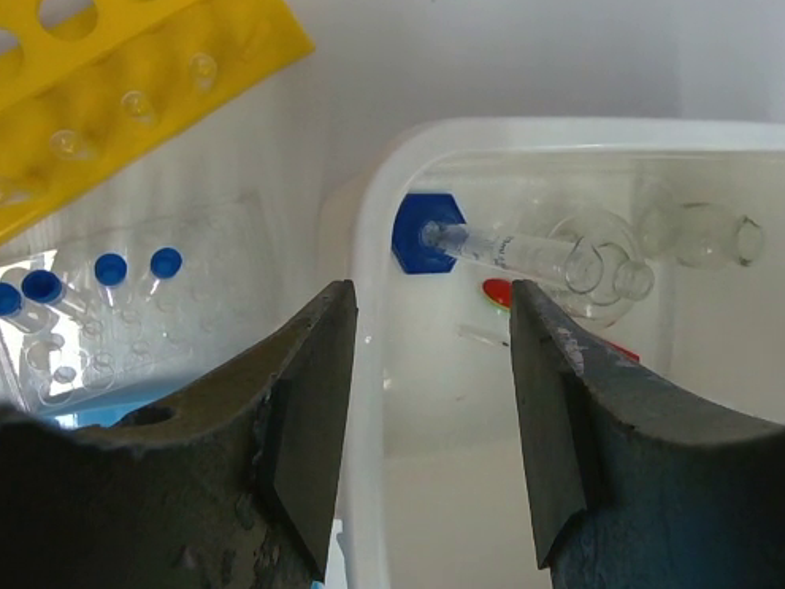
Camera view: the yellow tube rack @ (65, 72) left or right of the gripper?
left

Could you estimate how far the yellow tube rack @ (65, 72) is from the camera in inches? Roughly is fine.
10

